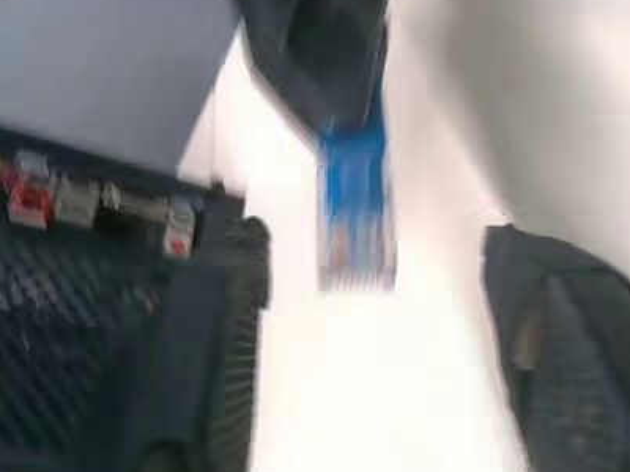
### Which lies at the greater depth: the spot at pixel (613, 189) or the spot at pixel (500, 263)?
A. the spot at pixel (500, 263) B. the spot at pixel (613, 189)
B. the spot at pixel (613, 189)

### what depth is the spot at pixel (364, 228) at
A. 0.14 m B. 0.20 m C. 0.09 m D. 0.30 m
C. 0.09 m

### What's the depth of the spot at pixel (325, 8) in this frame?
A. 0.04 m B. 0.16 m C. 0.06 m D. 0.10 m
D. 0.10 m

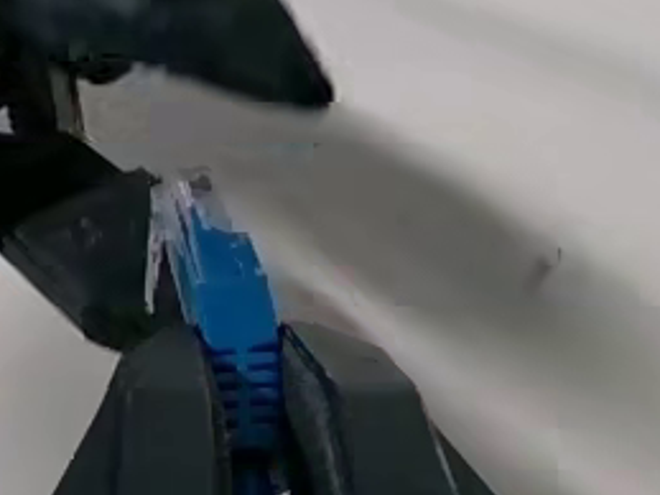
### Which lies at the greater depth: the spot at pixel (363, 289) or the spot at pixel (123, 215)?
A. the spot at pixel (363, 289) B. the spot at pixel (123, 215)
A. the spot at pixel (363, 289)

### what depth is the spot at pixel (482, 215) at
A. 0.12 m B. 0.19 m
B. 0.19 m

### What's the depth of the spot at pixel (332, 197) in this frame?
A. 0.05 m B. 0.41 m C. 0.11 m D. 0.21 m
D. 0.21 m

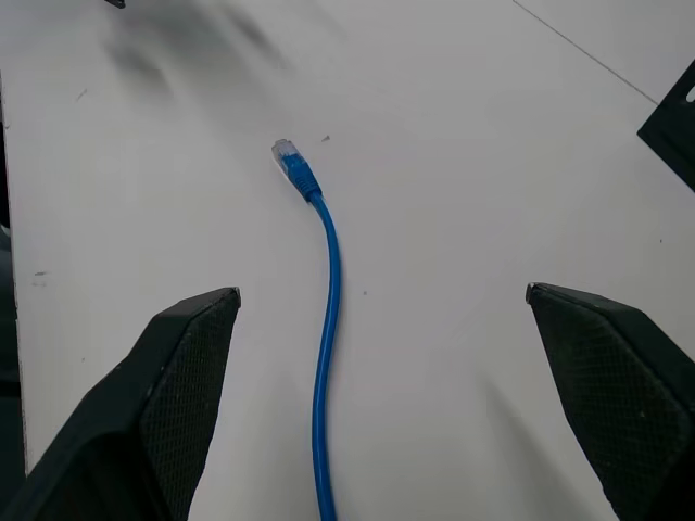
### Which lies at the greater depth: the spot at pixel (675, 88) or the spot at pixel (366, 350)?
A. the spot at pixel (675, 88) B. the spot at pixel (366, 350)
A. the spot at pixel (675, 88)

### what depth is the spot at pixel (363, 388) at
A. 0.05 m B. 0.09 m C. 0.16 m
C. 0.16 m

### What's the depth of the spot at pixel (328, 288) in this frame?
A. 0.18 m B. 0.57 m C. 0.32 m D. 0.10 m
A. 0.18 m

